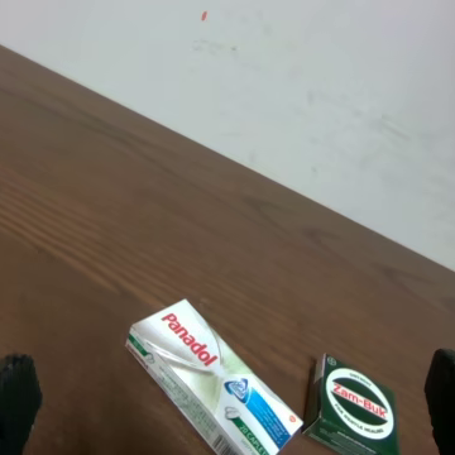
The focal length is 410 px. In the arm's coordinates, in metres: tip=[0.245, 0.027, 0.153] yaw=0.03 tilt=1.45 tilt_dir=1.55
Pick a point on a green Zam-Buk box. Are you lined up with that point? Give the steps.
Green Zam-Buk box: pixel (353, 407)
Going straight down, the gripper lands: below the image
Offset right in the image ≈ 0.160 m
Offset up in the image ≈ 0.114 m
Image right, in the arm's axes = (cos(yaw), sin(yaw)) = (cos(0.03), sin(0.03)) = (1.000, 0.030)
Image up, in the arm's axes = (-sin(yaw), cos(yaw)) = (-0.030, 1.000)
Move = offset right × image right + offset up × image up = 0.160 × (1.000, 0.030) + 0.114 × (-0.030, 1.000) = (0.157, 0.119) m
New position = tip + move = (0.245, 0.027) + (0.157, 0.119) = (0.402, 0.146) m
Length of the move = √(0.157² + 0.119²) = 0.197 m
Lined up (within 0.02 m)? 0.197 ≥ 0.02, so no
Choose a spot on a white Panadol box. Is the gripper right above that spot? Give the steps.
White Panadol box: pixel (209, 377)
Going straight down, the gripper lands: below the image
Offset right in the image ≈ 0.048 m
Offset up in the image ≈ 0.105 m
Image right, in the arm's axes = (cos(yaw), sin(yaw)) = (cos(0.03), sin(0.03)) = (1.000, 0.030)
Image up, in the arm's axes = (-sin(yaw), cos(yaw)) = (-0.030, 1.000)
Move = offset right × image right + offset up × image up = 0.048 × (1.000, 0.030) + 0.105 × (-0.030, 1.000) = (0.045, 0.106) m
New position = tip + move = (0.245, 0.027) + (0.045, 0.106) = (0.290, 0.133) m
Length of the move = √(0.045² + 0.106²) = 0.115 m
Lined up (within 0.02 m)? 0.115 ≥ 0.02, so no
